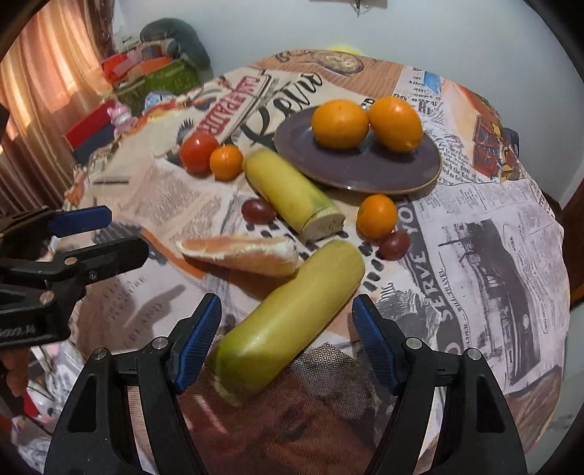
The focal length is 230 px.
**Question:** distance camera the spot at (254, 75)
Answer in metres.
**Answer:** It's 0.385 m away.

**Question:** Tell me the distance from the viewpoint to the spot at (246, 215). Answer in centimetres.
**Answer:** Roughly 18.8 cm from the viewpoint.

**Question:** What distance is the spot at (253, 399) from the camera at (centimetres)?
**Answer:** 10.7 cm, roughly.

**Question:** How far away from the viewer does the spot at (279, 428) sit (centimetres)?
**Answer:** About 9.4 cm from the camera.

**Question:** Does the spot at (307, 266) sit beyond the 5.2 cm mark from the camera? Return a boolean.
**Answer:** true

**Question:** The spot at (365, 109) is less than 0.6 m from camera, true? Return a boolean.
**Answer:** true

